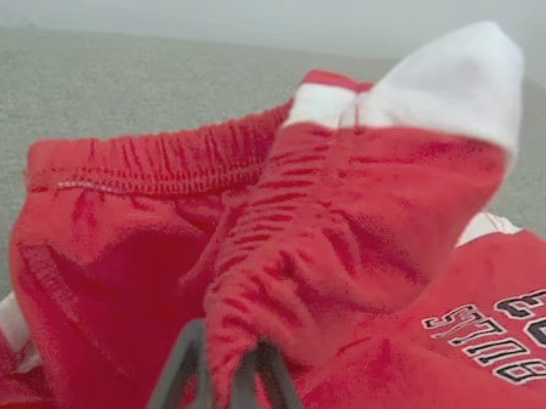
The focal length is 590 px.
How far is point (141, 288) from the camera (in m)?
0.15
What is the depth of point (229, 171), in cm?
14.5
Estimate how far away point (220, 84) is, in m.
0.33
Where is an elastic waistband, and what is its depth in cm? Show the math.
Position in the image: (197, 160)
Edges: (157, 133), (166, 196)
Size in pixels = √((166 - 157)² + (196 - 133)²) = 64 px
True size ≈ 1.7 cm
Distance = focal length · true size / size in pixels = 590 · 1.7 / 64 = 15.7 cm
